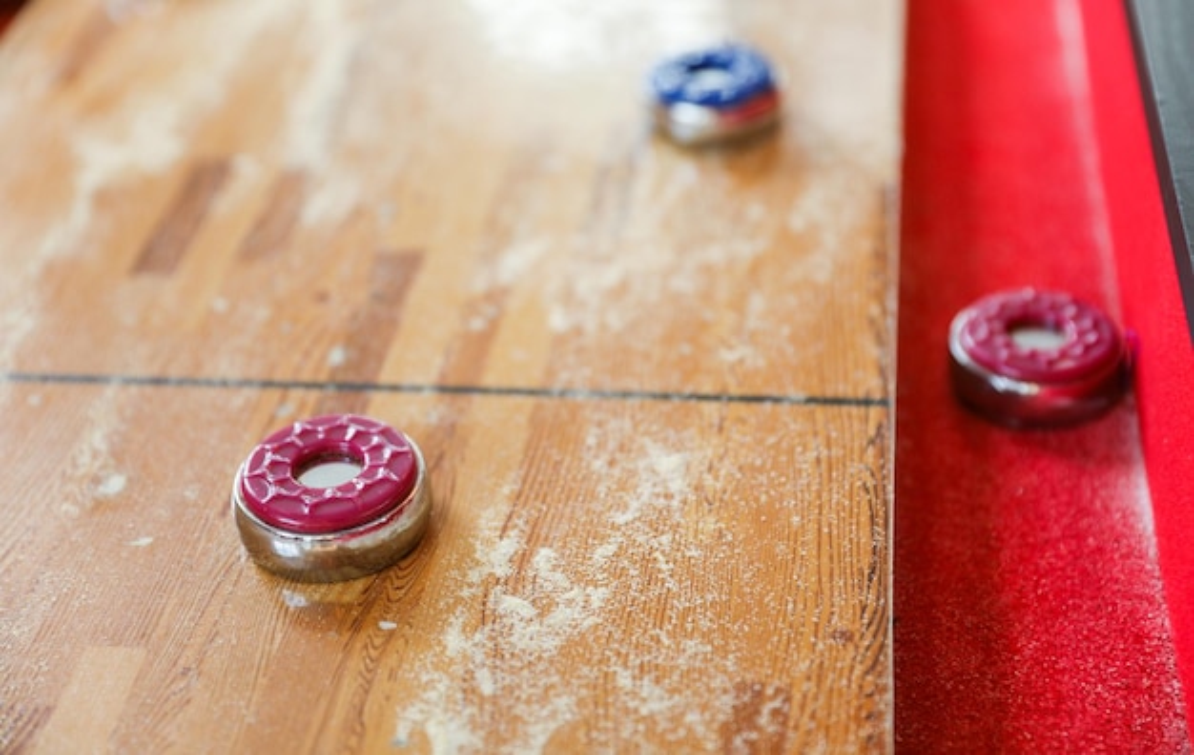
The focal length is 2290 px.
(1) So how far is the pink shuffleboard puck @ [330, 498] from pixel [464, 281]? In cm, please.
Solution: I get 16.2 cm.
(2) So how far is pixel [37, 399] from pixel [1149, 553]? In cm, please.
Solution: I get 37.0 cm.
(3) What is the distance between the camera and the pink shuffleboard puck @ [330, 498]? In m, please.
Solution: About 0.681 m from the camera.
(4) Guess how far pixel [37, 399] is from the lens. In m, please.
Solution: I'd estimate 0.773 m.
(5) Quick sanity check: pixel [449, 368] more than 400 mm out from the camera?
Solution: yes
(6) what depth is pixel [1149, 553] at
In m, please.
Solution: 0.730 m from the camera.
